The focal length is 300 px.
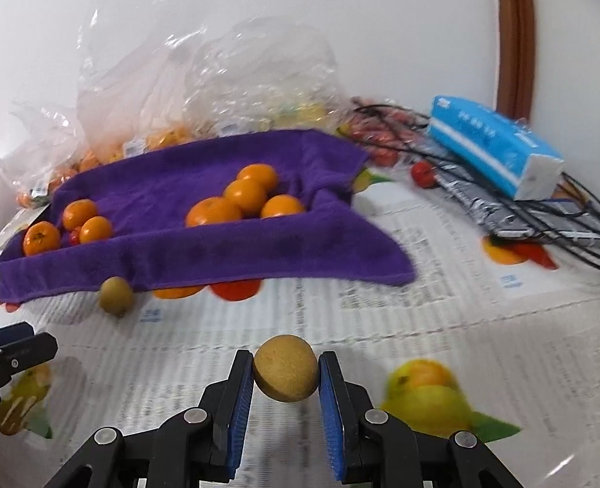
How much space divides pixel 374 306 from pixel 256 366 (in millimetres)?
86

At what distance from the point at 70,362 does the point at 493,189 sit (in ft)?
1.244

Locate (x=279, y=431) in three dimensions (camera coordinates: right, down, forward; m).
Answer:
(-0.008, 0.081, 0.112)

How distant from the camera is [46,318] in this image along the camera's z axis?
173 millimetres

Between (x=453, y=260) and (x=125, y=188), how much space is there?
37.2cm

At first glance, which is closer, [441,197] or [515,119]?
[441,197]

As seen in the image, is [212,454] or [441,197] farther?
[441,197]

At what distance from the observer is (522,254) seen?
0.621 ft

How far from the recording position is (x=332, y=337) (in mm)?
152

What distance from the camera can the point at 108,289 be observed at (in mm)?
166

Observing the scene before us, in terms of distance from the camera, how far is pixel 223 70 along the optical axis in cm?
30.2

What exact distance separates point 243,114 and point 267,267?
24.0 centimetres

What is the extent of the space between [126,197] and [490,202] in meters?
0.387

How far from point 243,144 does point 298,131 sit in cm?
6.6

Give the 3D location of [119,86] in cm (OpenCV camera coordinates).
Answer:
(-21.3, -20.1, 27.9)

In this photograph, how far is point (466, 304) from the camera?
0.160 m

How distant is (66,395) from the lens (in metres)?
0.121

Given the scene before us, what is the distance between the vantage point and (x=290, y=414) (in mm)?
119

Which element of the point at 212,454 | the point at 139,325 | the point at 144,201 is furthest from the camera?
the point at 144,201

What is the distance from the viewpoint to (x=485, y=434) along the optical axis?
0.317 ft

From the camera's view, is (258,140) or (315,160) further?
(258,140)

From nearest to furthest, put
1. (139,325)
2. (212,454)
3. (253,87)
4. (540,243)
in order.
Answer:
(212,454) < (139,325) < (540,243) < (253,87)

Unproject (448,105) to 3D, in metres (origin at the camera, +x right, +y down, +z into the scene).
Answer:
(0.171, -0.165, 0.290)
